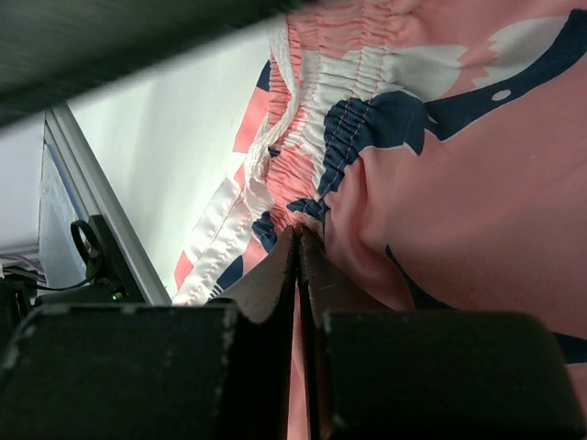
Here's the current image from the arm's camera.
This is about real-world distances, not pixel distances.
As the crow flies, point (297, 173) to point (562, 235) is 3.4 inches.
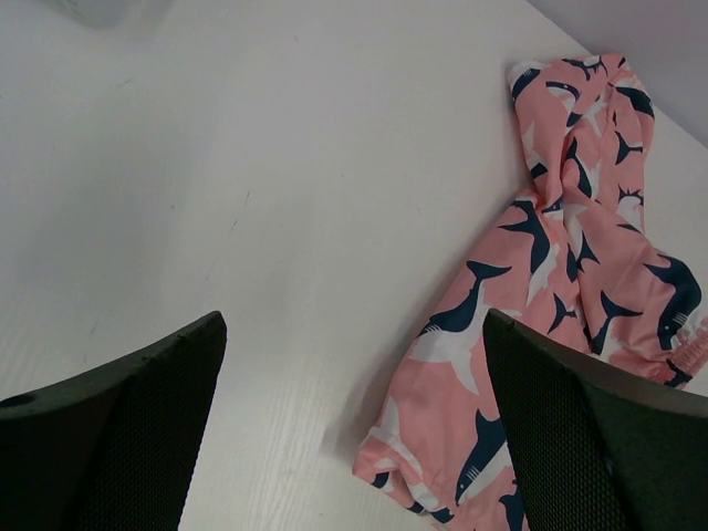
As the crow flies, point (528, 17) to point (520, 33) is 1.4 inches.
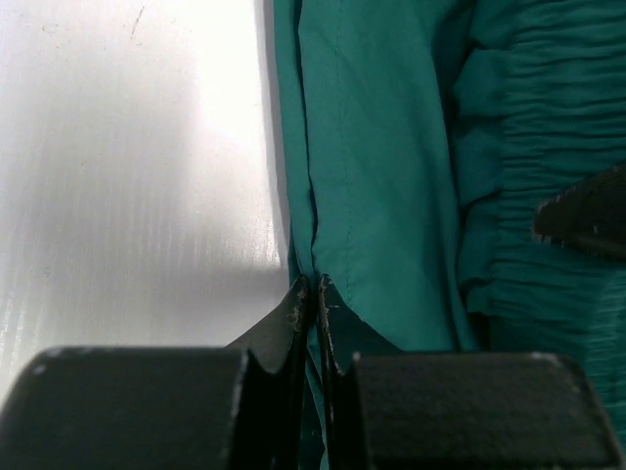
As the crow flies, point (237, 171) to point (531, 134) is 4.6 inches.
